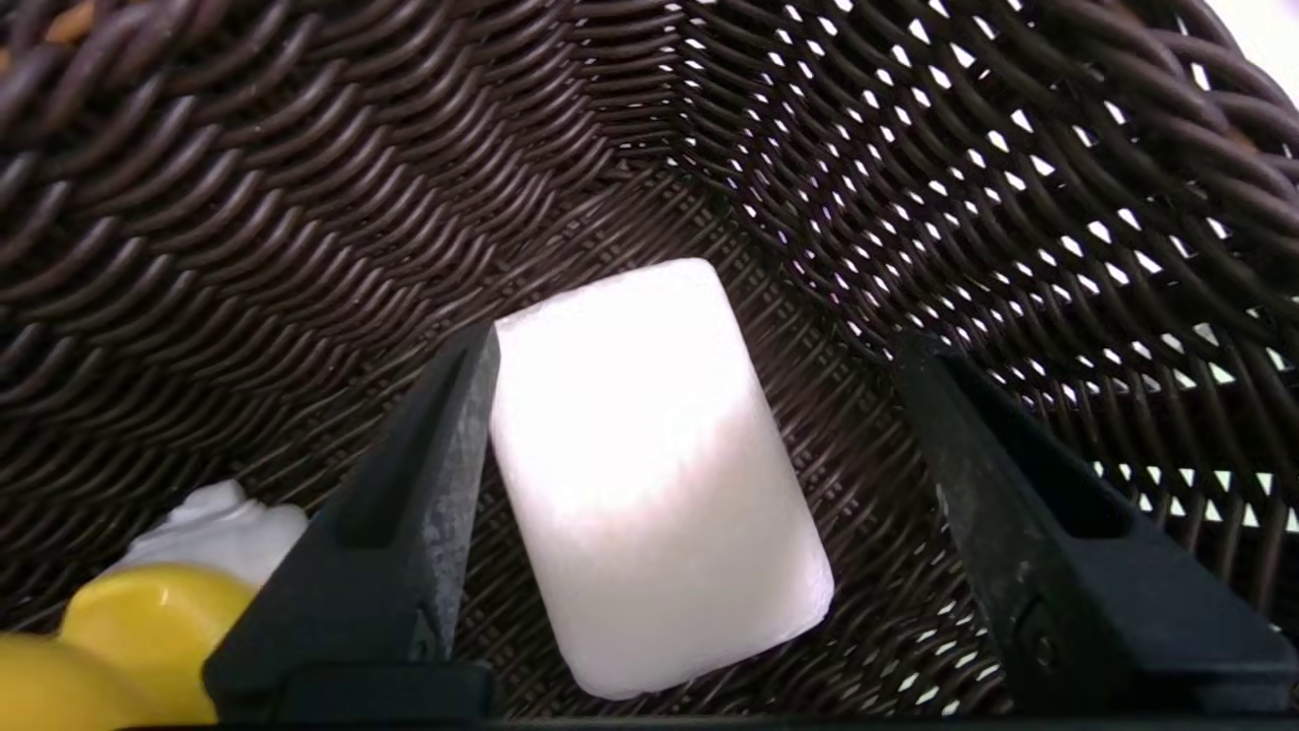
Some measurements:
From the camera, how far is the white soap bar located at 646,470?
Approx. 0.140 metres
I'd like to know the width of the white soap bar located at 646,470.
Approx. 0.060 metres
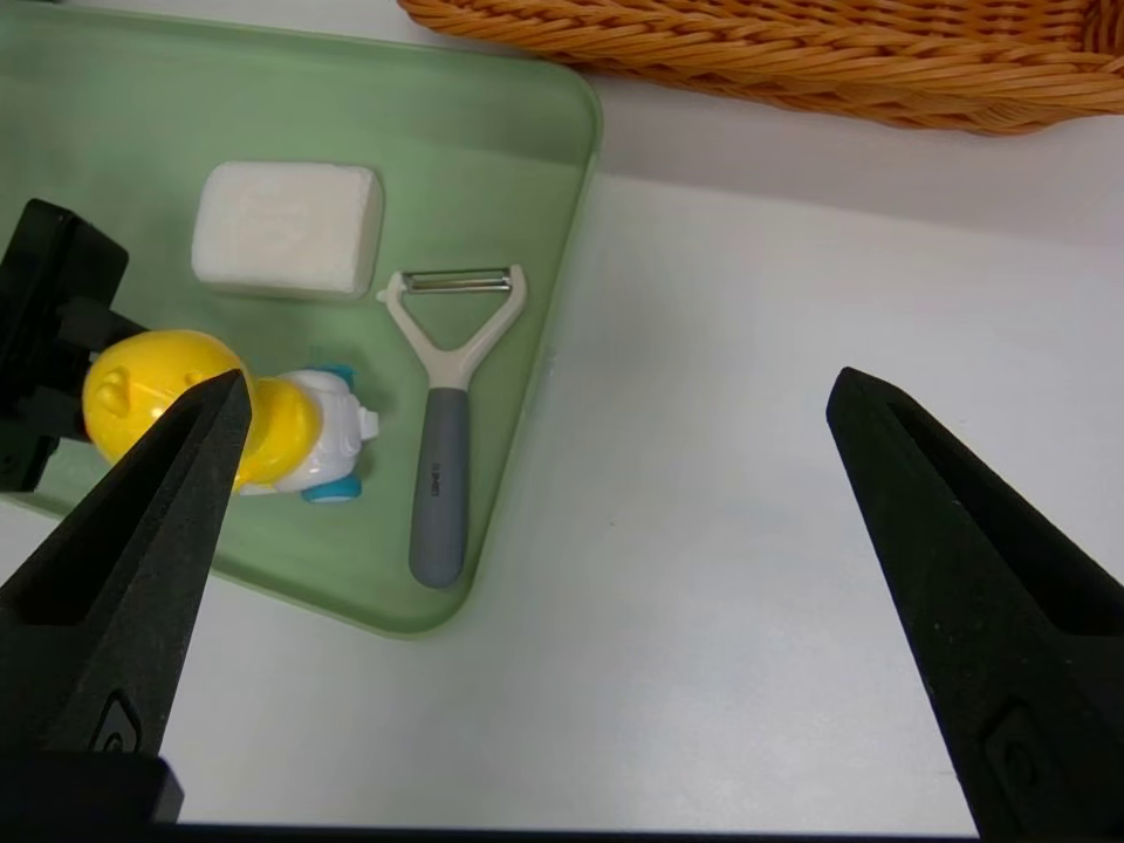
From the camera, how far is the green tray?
Approx. 0.417 metres
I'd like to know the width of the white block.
Approx. 0.061 metres
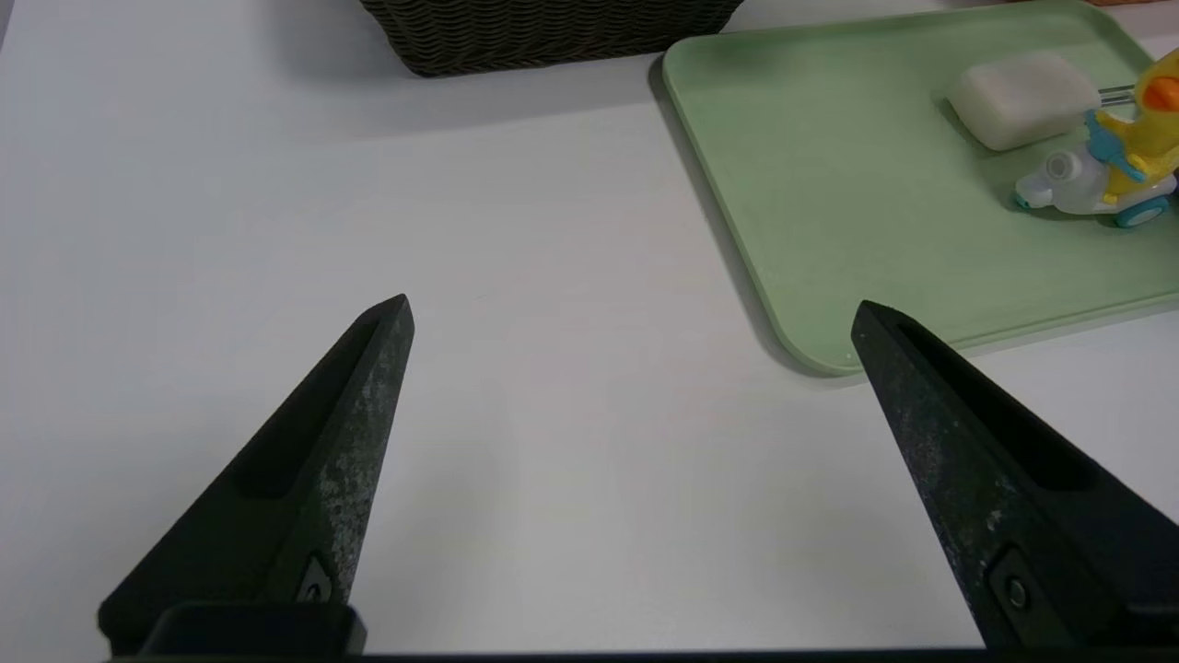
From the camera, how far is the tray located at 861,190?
Approx. 0.380 metres
